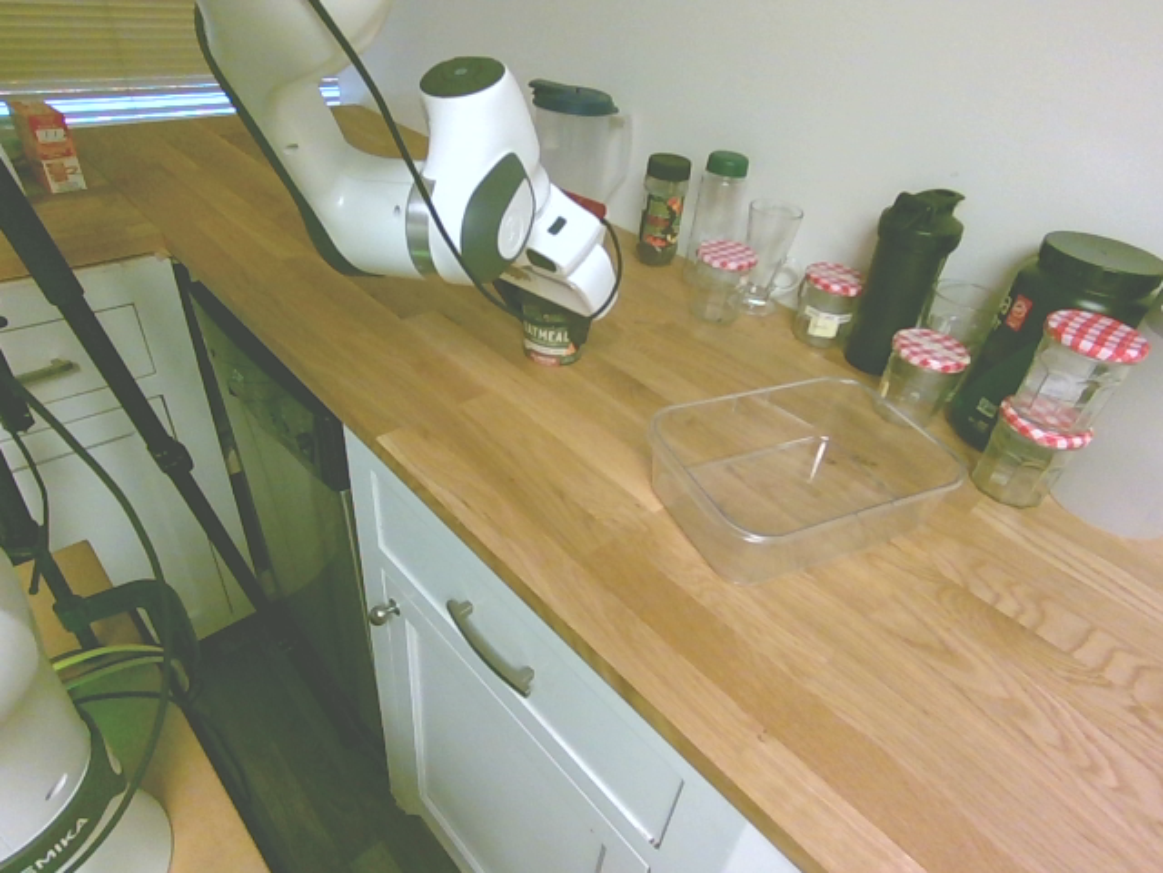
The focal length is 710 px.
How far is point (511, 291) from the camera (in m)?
0.82
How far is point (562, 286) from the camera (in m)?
0.71
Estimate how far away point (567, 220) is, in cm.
66.2
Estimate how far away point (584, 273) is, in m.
0.68
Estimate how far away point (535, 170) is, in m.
0.62
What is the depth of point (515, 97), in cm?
56.1
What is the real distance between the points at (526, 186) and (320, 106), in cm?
16.1
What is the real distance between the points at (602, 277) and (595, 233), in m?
0.04
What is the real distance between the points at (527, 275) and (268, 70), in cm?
36.0
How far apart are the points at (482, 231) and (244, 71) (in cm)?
18.5
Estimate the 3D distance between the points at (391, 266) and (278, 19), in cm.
23.6
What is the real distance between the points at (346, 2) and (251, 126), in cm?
16.5
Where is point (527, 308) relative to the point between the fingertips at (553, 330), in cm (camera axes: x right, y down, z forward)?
-3.1, -2.8, 0.7
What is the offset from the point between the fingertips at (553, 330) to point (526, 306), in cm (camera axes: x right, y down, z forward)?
-3.3, -2.9, 0.2
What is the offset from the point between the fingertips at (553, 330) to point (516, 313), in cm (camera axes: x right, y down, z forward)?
-4.3, -1.9, -0.5
